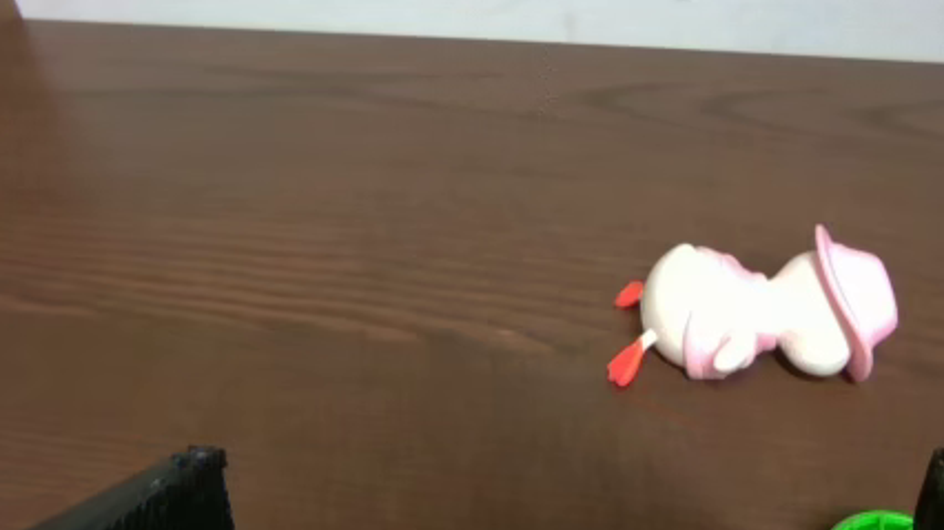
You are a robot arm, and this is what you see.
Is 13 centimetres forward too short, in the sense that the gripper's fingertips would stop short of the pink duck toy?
yes

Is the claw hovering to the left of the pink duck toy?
yes

